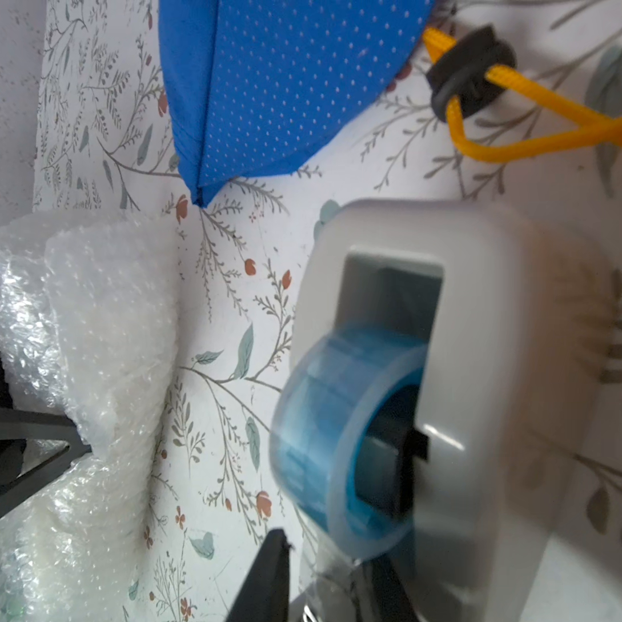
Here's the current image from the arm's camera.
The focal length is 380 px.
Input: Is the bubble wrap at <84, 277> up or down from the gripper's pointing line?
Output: Up.
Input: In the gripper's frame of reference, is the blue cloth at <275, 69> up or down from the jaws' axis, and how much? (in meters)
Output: Up 0.106 m.
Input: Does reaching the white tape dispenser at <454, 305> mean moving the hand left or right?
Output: Right.
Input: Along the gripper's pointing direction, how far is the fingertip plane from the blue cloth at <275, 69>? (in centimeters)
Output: 10.1 cm.
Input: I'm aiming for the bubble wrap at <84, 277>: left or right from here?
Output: Left.
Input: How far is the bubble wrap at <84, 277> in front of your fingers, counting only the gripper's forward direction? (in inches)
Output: 3.8 in.
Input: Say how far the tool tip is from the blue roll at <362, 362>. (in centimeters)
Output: 5.2 cm.
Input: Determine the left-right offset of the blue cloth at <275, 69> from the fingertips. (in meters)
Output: Left 0.018 m.
